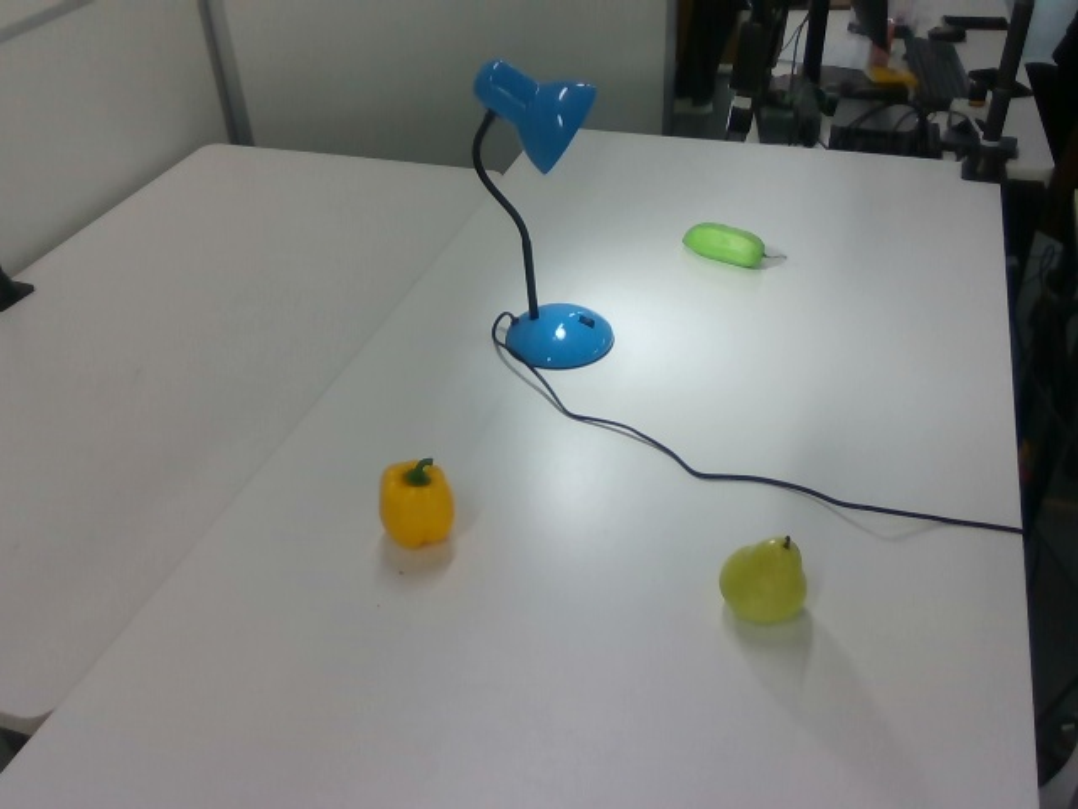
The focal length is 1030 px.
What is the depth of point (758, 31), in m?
0.928
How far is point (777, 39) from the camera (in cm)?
96.8
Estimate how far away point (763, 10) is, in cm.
94.5
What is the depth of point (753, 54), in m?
0.936
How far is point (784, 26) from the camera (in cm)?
99.0
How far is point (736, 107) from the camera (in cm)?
98.0
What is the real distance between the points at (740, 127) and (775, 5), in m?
0.112
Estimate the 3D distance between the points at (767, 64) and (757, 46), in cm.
3.8
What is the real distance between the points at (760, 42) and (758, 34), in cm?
0.7
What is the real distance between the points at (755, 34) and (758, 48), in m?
0.012
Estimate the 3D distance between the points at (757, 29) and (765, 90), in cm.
13.8
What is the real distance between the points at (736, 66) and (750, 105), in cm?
4.8
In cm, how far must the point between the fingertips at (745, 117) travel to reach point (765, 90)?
4.8
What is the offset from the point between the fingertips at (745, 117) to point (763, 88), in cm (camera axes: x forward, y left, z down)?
2.2, -2.4, -3.6
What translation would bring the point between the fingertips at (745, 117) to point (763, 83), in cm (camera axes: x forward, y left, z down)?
1.9, -2.3, -4.0
